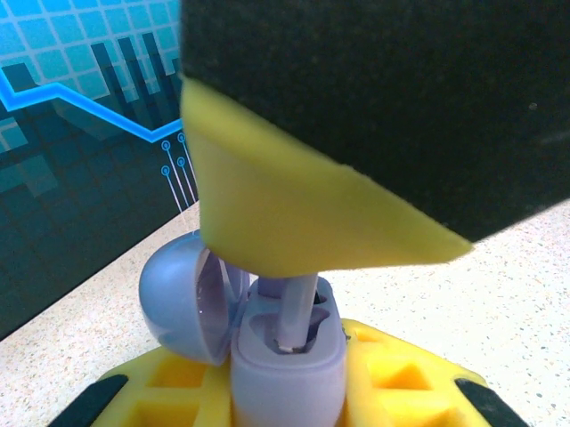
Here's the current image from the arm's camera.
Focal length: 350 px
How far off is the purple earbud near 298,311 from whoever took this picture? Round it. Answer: 6 centimetres.
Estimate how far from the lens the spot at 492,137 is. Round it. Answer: 3 centimetres.
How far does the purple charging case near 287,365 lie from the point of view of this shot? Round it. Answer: 5 centimetres.
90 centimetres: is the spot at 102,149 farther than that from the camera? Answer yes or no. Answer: No.
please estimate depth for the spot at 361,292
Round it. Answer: 41 centimetres.
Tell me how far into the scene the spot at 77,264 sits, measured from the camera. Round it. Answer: 50 centimetres.
